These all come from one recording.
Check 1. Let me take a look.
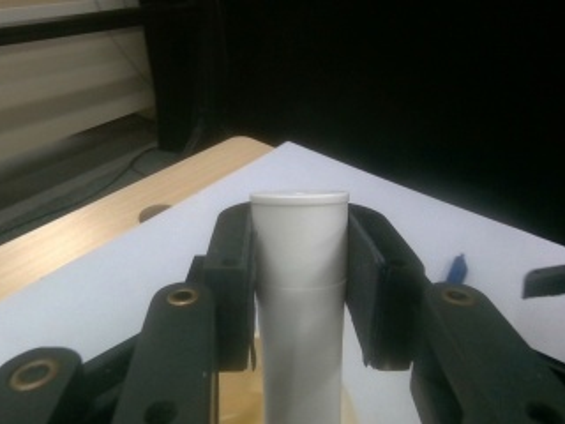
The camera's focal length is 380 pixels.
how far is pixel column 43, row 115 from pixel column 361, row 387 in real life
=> 1.520 m
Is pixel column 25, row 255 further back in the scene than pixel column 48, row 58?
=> No
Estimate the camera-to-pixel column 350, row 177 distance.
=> 0.545 m
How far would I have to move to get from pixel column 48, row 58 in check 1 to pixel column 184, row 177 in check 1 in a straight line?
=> 1.142 m
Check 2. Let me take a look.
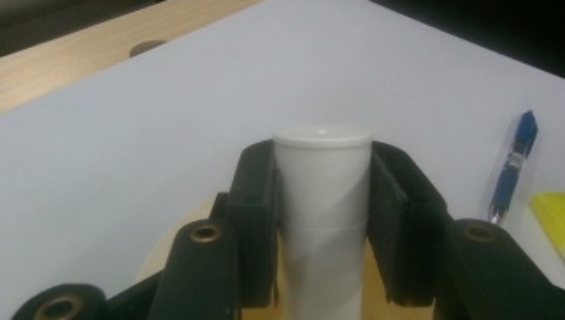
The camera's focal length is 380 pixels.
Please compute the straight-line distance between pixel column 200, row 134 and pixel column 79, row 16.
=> 1.685 m
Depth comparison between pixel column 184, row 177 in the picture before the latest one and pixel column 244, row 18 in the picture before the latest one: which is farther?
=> Pixel column 244, row 18 in the picture before the latest one
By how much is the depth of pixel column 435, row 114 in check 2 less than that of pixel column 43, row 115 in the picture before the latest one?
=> 1.048 m
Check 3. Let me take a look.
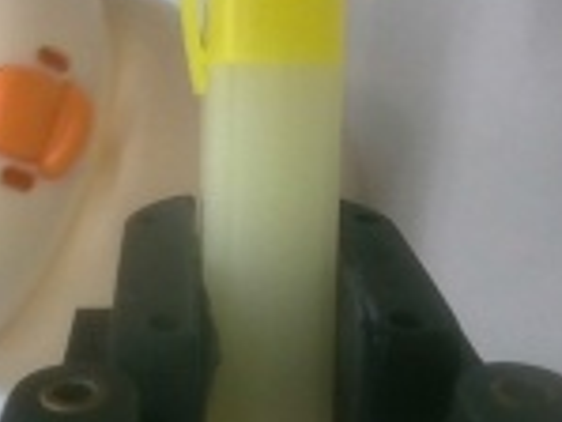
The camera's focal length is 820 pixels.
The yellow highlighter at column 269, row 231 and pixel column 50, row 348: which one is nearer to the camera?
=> The yellow highlighter at column 269, row 231
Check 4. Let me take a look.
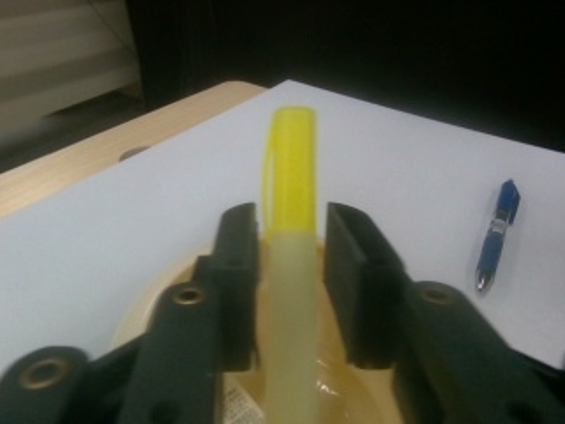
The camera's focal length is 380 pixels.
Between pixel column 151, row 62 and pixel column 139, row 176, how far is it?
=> 1.270 m
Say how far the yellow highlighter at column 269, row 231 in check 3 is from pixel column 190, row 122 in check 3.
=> 0.082 m
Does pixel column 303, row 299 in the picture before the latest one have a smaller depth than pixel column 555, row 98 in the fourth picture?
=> Yes
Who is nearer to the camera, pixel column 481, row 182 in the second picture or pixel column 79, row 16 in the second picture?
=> Pixel column 481, row 182 in the second picture
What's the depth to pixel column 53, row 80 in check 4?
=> 1.353 m
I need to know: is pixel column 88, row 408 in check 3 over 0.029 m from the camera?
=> Yes
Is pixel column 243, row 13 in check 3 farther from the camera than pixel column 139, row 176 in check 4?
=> No
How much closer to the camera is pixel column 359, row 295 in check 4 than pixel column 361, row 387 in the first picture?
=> 0.214 m
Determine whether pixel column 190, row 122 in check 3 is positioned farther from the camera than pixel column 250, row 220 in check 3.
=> Yes
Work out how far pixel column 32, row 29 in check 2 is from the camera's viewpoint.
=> 1.515 m
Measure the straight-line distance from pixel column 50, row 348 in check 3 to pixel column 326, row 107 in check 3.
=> 0.102 m
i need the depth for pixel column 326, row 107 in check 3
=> 0.089 m
